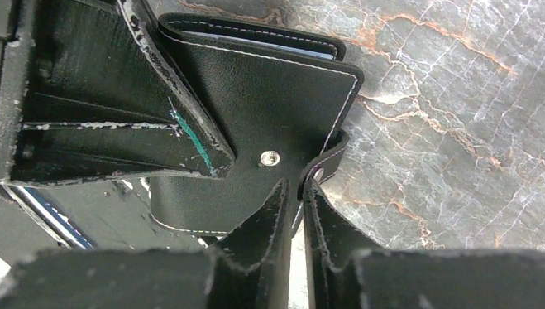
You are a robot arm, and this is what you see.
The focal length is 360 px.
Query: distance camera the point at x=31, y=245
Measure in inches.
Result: 9.3 inches
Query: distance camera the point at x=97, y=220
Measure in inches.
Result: 8.9 inches
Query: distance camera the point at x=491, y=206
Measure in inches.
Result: 6.8 inches
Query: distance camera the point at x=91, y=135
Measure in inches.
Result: 5.0 inches
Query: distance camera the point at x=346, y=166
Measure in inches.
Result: 7.2 inches
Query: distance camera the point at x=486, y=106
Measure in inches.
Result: 6.4 inches
